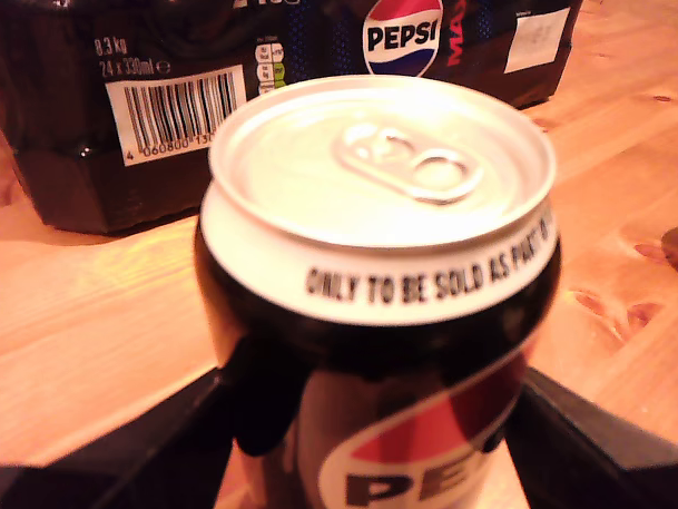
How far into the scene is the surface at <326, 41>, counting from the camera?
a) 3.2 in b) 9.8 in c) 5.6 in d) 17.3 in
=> b) 9.8 in
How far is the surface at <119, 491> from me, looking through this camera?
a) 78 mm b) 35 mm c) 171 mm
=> a) 78 mm
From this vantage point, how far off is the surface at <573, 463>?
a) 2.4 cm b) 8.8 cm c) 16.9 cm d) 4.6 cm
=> b) 8.8 cm
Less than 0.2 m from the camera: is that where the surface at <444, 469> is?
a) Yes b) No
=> a) Yes
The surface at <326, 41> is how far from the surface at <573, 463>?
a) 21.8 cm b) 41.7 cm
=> a) 21.8 cm
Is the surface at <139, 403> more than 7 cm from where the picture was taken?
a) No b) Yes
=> b) Yes
